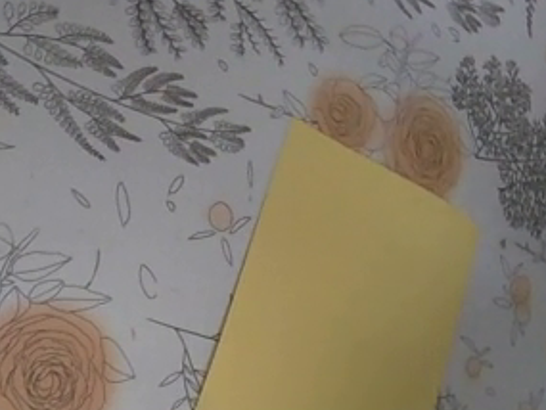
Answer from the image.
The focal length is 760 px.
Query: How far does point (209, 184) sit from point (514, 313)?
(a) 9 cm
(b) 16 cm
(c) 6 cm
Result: b
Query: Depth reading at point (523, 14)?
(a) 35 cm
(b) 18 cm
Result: a
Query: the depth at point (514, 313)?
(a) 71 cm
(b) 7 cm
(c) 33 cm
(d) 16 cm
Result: c
